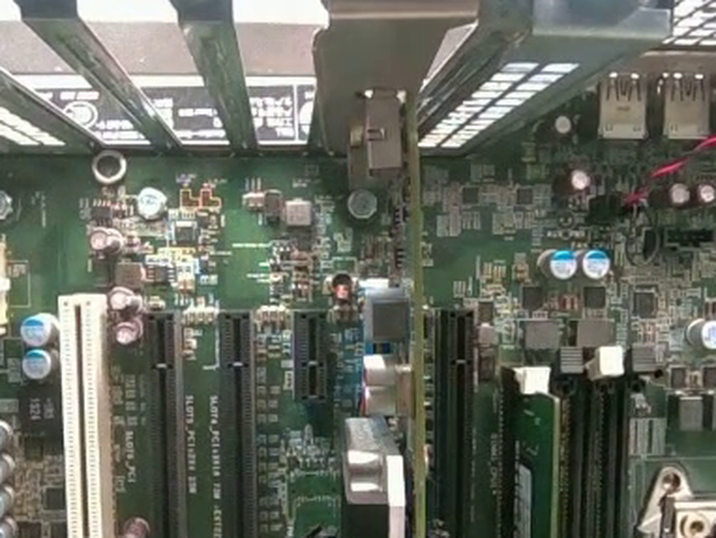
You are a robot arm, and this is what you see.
From the viewpoint, the motherboard seen at <250, 383> is farther than the spot at pixel <700, 34> by approximately 3.0 cm.
The distance between the lens and the spot at pixel <250, 304> is 20.7 cm.
From where the picture was taken, the green memory stick seen at <535, 495> is about 19.5 cm away.
The camera is separated from the spot at pixel <450, 379> by 20.8 cm.
